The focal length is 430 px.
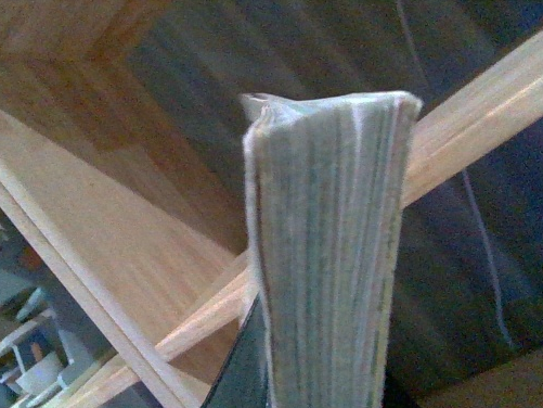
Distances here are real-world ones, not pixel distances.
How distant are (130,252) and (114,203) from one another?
57 mm

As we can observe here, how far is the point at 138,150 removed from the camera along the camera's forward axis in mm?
516

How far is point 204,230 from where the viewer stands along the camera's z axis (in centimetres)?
51.9

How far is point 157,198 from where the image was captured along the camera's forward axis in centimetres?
48.9

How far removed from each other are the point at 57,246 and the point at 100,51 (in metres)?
0.298

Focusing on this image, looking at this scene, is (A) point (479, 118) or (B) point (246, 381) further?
(A) point (479, 118)

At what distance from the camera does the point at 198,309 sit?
1.193 feet

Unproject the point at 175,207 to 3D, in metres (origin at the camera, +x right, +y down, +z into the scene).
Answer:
(-0.114, 0.005, 0.504)

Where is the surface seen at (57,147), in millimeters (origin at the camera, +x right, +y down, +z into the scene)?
(-210, -56, 415)

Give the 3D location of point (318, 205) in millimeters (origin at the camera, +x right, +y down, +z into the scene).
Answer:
(7, 0, 62)

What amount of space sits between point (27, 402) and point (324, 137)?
2.087 feet

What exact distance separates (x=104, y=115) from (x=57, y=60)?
8.4cm

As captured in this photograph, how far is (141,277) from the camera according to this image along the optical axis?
1.304 feet

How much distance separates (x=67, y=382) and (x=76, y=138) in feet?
0.954

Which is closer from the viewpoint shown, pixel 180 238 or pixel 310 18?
pixel 180 238

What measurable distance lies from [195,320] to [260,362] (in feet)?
0.929

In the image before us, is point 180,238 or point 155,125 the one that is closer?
point 180,238

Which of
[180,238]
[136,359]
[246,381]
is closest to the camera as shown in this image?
[246,381]

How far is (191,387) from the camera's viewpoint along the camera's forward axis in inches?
14.41

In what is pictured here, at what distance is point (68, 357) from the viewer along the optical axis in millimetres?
525

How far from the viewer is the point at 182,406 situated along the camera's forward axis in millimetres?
366

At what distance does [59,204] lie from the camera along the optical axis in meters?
0.375

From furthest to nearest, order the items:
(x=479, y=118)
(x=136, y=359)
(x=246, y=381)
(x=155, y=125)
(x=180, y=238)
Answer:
1. (x=155, y=125)
2. (x=180, y=238)
3. (x=136, y=359)
4. (x=479, y=118)
5. (x=246, y=381)
